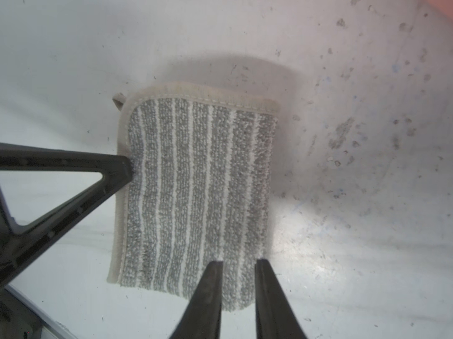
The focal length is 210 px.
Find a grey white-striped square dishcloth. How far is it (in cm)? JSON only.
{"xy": [195, 134], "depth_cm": 13.3}
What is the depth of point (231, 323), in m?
0.167
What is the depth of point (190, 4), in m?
0.153
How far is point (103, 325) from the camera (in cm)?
20.7
